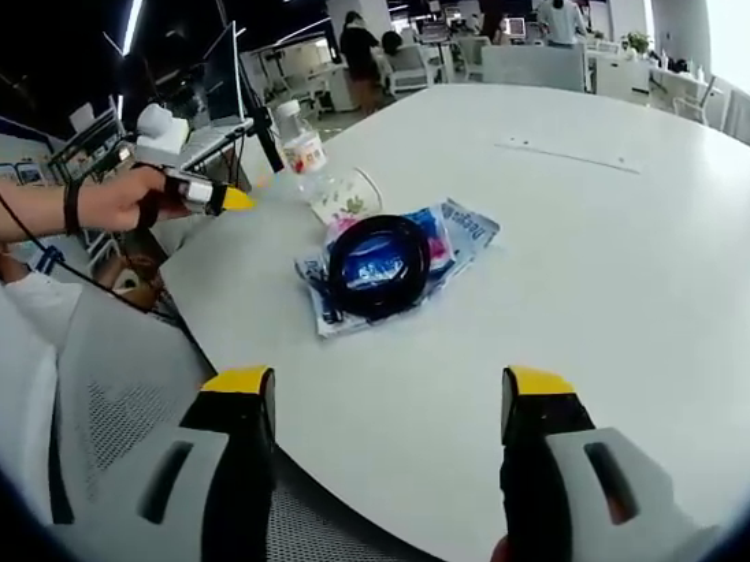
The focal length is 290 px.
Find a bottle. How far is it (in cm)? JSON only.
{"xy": [304, 153], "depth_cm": 40.8}
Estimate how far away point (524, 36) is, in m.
2.293
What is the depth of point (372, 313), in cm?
26.1
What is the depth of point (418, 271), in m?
0.274
